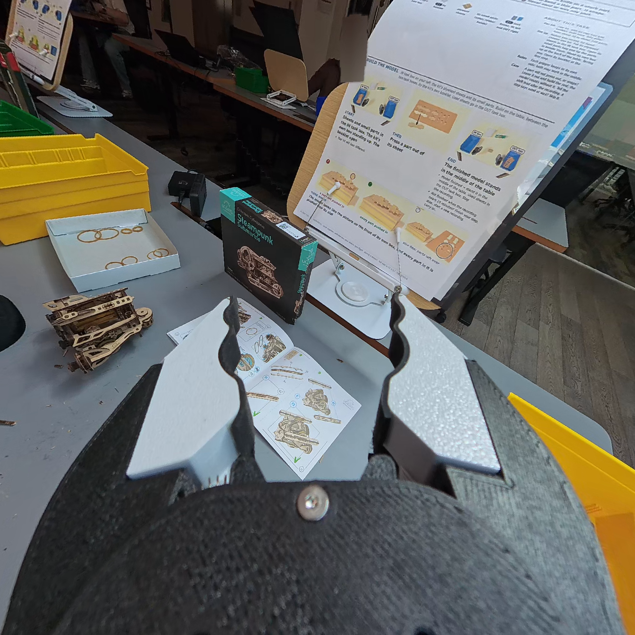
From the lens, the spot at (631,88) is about 96.6 in away.
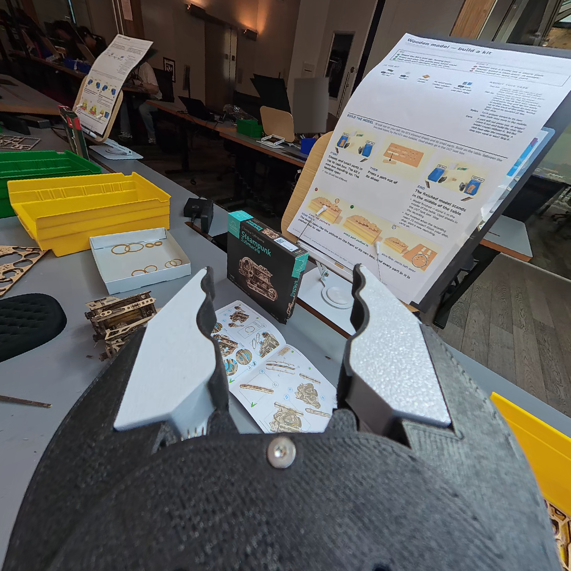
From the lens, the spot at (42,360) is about 14.5 in away.
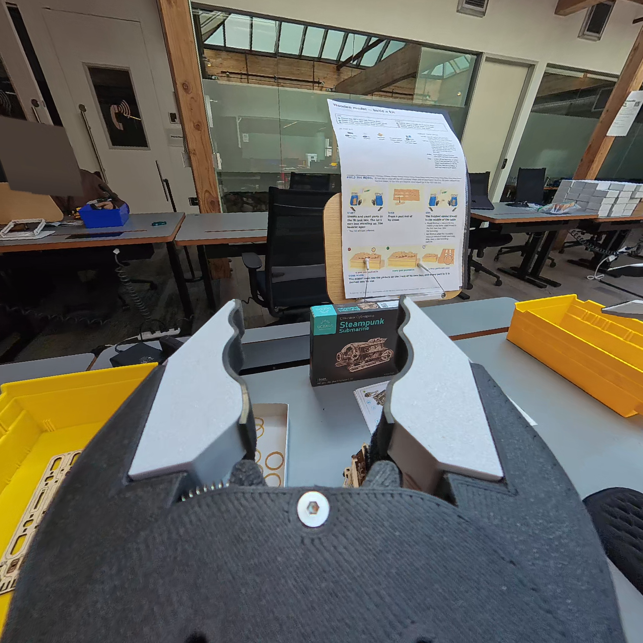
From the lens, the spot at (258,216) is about 84.0 in away.
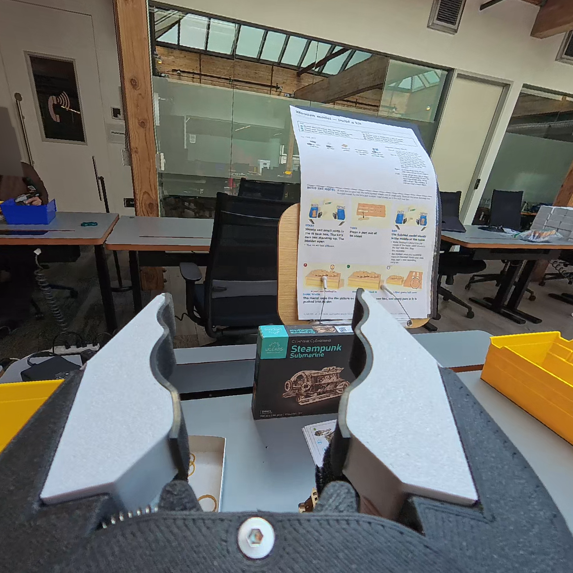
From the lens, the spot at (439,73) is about 178.7 in away.
